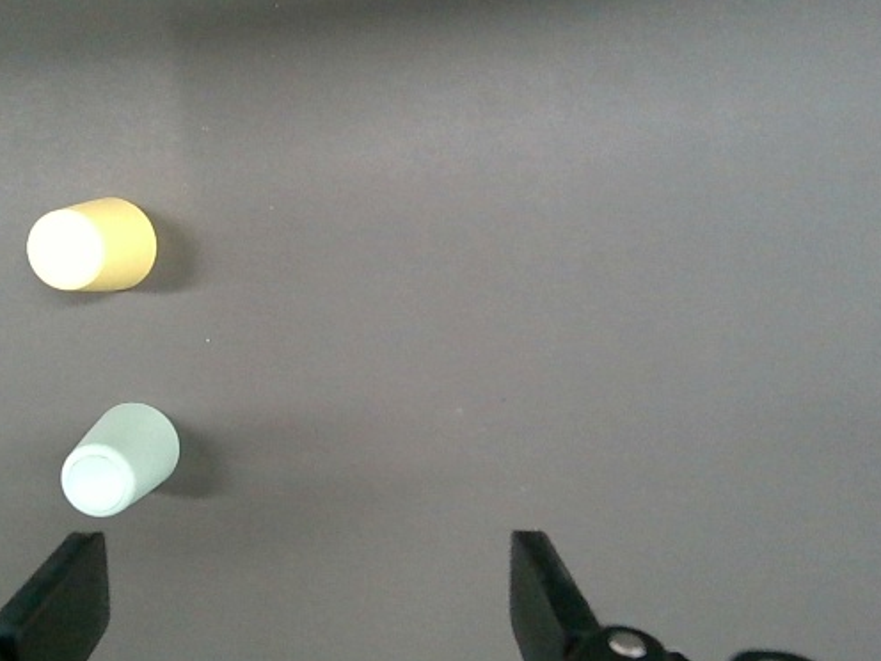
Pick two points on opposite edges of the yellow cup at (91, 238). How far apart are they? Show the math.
Actual size: about 6.7 cm
Edge pixels: (91, 201), (91, 290)
Size in the image = 290 - 201 = 89 px
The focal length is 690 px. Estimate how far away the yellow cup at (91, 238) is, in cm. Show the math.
Distance from the camera = focal length * actual size / size in the image = 690 * 6.7 / 89 = 51.9 cm
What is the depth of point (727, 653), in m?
0.597
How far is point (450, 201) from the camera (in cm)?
54.9
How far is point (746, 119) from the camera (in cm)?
53.1
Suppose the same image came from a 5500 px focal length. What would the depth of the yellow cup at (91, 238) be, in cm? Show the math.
Distance from the camera = focal length * actual size / size in the image = 5500 * 6.7 / 89 = 414.0 cm
